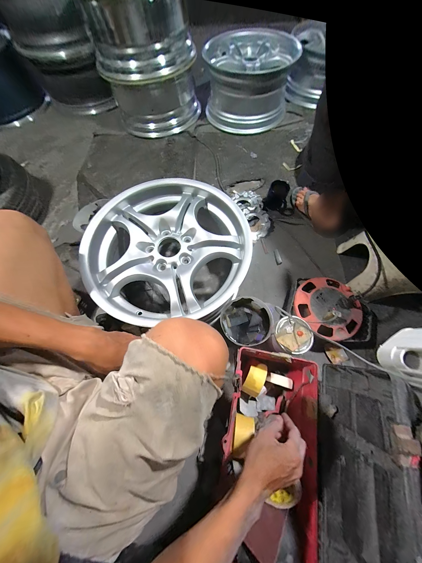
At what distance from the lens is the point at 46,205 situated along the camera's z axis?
86.6cm

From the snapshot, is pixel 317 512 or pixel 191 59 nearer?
pixel 317 512

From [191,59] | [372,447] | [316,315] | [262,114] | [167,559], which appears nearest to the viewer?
[167,559]

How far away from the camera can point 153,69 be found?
33.54 inches

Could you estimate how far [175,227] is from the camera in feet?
1.869

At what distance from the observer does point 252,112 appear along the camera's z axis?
1.080 m

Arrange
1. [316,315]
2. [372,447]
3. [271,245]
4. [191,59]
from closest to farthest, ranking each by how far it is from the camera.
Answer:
[372,447], [316,315], [271,245], [191,59]

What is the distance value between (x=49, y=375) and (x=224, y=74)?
51.34 inches

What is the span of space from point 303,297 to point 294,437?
368mm

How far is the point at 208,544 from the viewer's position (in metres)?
0.239

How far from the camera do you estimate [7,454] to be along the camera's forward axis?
204mm

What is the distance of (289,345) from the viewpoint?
49.3 centimetres

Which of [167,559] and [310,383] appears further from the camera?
[310,383]

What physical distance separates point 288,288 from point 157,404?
61.0cm

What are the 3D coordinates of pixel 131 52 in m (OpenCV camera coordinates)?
(-0.348, -1.005, 0.821)

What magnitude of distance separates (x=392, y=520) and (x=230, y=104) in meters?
1.533

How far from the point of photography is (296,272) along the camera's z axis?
68.9 centimetres

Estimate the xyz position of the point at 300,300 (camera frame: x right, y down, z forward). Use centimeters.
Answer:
(28.3, 6.1, 59.1)

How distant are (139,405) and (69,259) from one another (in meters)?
0.762

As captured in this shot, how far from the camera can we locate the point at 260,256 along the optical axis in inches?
28.76

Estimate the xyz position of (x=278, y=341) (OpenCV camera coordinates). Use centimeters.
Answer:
(18.0, 16.0, 50.1)

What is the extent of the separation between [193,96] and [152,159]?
501 mm
